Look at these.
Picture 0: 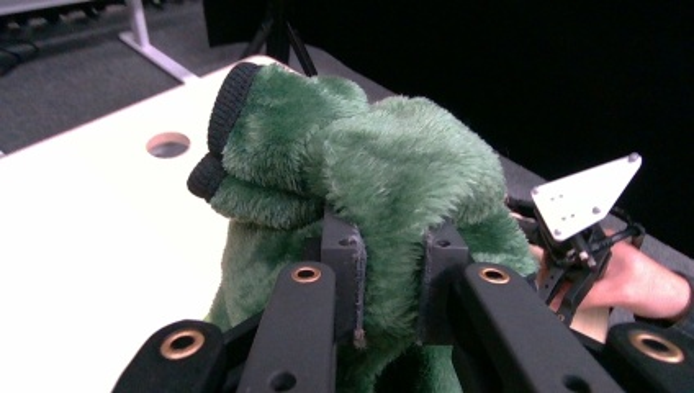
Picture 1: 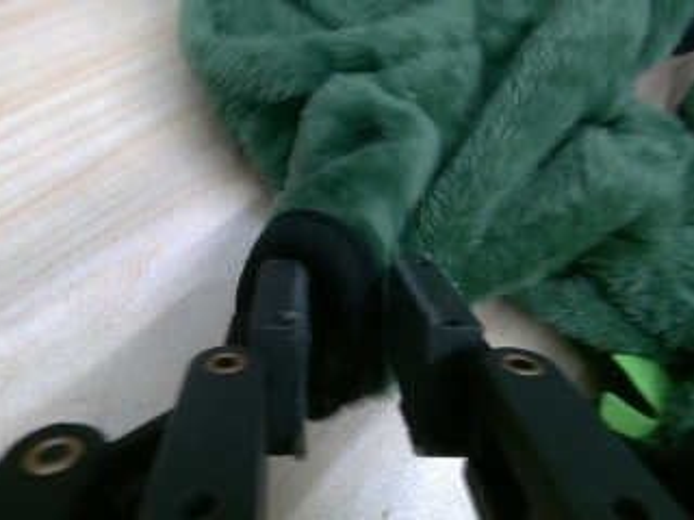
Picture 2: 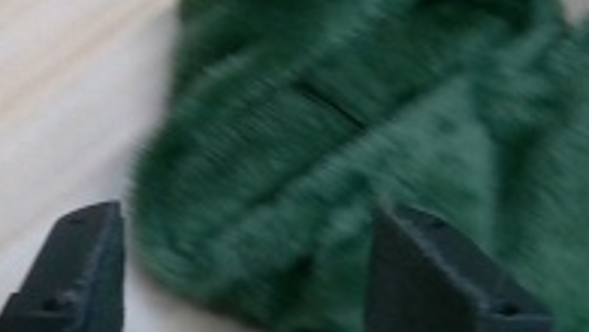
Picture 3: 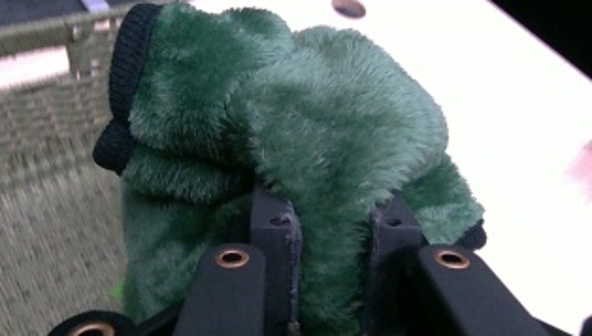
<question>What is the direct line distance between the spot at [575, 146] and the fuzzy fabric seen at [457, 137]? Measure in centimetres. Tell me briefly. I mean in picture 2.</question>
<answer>roughly 2.6 cm</answer>
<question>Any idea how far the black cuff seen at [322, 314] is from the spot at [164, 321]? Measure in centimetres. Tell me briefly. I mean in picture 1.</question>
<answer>Just about 4.6 cm.</answer>
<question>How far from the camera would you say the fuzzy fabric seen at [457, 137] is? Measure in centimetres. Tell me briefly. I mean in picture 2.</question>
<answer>That's 16.9 cm.</answer>
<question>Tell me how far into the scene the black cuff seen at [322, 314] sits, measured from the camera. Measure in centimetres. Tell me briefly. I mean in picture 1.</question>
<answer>Its depth is about 9.4 cm.</answer>
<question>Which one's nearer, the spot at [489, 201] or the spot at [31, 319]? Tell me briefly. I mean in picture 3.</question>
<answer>The spot at [31, 319], by the look of it.</answer>
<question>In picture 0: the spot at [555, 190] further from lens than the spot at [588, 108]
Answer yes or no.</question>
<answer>No.</answer>
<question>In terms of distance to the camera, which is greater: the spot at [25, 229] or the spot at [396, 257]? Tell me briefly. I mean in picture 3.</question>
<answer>It's the spot at [25, 229].</answer>
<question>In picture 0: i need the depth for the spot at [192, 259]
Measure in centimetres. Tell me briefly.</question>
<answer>I'd say 33.2 cm.</answer>
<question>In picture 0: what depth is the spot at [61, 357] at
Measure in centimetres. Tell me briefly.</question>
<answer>About 25.9 cm.</answer>
